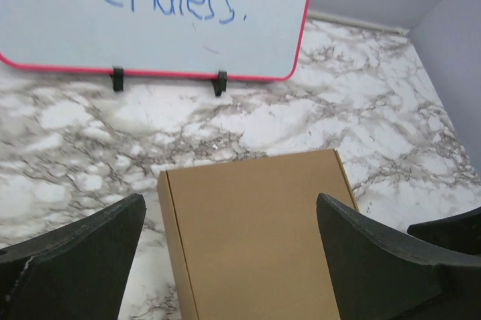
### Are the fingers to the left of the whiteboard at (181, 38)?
no

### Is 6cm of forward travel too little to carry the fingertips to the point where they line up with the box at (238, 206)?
yes

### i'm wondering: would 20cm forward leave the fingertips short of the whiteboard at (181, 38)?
yes

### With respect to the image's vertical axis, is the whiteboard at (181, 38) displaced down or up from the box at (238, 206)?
up

